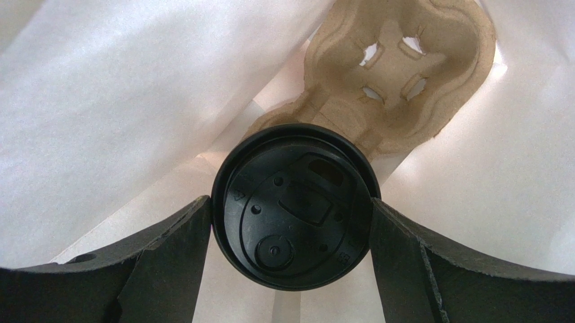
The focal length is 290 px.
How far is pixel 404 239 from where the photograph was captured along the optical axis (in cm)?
9.1

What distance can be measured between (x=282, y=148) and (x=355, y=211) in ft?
0.151

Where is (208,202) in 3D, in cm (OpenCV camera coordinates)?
(-3.7, 1.7, 13.1)

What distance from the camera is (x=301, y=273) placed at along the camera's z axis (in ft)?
0.482

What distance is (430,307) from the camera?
0.074 metres

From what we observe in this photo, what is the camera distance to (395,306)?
0.320ft

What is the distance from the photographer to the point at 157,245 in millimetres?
81

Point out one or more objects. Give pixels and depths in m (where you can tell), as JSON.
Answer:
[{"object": "bag", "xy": [101, 101]}, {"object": "round black plastic lid", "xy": [294, 206], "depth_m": 0.138}]

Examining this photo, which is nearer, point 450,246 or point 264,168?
point 450,246

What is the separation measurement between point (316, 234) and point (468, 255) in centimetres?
7.5

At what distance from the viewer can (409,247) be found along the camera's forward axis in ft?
0.286

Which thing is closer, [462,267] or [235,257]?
[462,267]

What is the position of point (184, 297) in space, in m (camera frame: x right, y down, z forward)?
(-0.037, 0.046, 0.100)

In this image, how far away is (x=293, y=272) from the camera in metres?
0.146

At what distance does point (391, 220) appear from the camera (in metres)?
0.105

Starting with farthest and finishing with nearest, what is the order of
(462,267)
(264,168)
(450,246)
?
(264,168) > (450,246) > (462,267)

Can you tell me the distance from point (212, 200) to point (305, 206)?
4.3cm

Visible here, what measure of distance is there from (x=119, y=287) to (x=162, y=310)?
2.6cm
